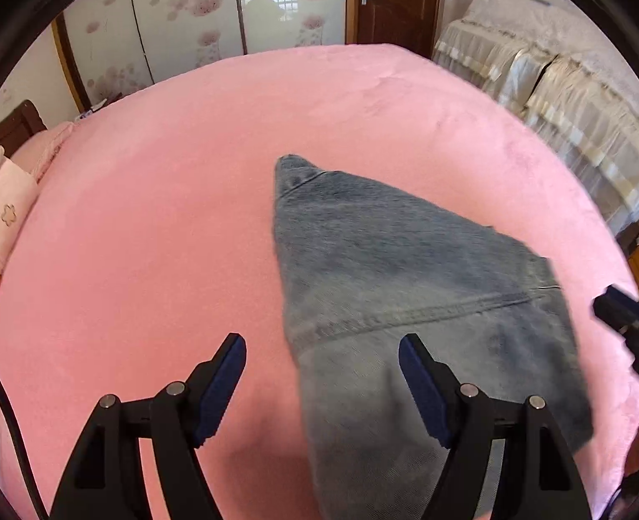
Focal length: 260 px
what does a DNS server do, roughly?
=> turns domain names into IP addresses
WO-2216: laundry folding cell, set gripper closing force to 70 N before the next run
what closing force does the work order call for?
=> The work order calls for 70 N.
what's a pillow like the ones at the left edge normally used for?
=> resting your head on
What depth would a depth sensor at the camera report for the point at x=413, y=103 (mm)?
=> 499
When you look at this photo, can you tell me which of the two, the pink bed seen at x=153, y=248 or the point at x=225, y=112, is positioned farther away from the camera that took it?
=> point at x=225, y=112
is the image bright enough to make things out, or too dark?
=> It's bright enough, and the main items are easy to make out.
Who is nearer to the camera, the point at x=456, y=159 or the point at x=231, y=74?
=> point at x=456, y=159
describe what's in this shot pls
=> A folded piece of grey-blue denim lies on a pink bed in front of black gripper jaws, with pillows at the left and patterned cabinet doors and a frilly plaid cover in the background.
